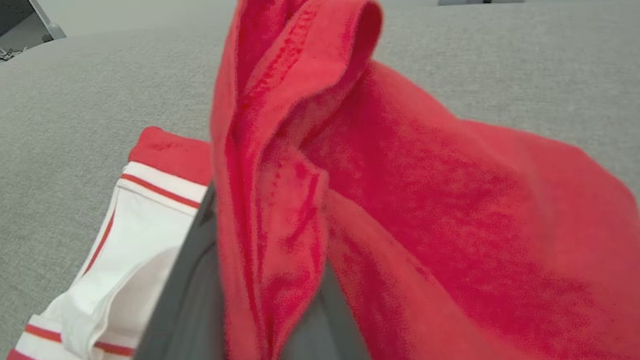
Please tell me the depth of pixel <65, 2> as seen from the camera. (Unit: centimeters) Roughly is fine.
approx. 86 centimeters
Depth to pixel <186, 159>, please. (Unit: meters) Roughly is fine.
approx. 0.22 meters
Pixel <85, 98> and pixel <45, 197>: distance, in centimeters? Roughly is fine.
approx. 13 centimeters
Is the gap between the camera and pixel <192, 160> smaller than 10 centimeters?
no
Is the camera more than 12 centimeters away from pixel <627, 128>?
yes
